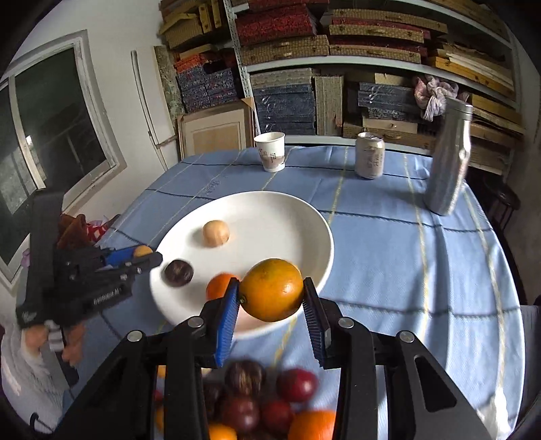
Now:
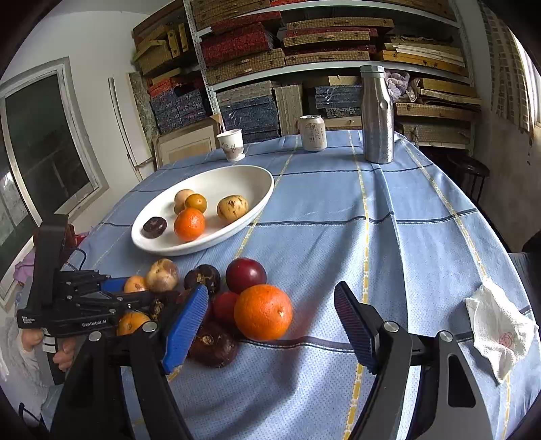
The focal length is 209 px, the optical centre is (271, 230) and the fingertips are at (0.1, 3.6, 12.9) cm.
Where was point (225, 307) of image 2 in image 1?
[276, 420]
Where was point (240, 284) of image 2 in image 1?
[293, 398]
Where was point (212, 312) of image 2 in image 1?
[261, 418]
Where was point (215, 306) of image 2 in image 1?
[263, 411]
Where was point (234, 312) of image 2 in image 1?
[289, 435]
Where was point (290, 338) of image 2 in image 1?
out of view
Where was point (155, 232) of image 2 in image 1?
[179, 284]
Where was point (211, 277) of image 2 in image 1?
[257, 377]
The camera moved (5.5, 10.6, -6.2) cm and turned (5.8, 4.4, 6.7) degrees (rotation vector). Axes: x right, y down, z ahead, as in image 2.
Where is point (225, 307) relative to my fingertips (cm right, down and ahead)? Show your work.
In image 1: (276, 420)
Lens distortion: too large to triangulate
Depth ≈ 16.8 cm
Right of the camera ≈ -4.0 cm
Down from the camera ≈ 6.6 cm
Offset = (right, down, depth) − fingertips = (-4.0, 6.6, 16.8) − (0.1, 3.6, 12.9) = (-4.1, 3.0, 3.9) cm
Between the fingers? no
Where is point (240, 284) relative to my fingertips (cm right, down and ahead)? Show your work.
In image 1: (293, 398)
Lens distortion: too large to triangulate
Depth ≈ 18.4 cm
Right of the camera = (x − centre x) × depth ÷ focal length = (240 − 271) × 18.4 ÷ 209 = -2.7 cm
Down from the camera = (y − centre y) × depth ÷ focal length = (284 − 230) × 18.4 ÷ 209 = 4.8 cm
Offset = (right, down, depth) − fingertips = (-2.7, 4.8, 18.4) − (0.1, 3.6, 12.9) = (-2.8, 1.2, 5.5) cm
Between the fingers? no
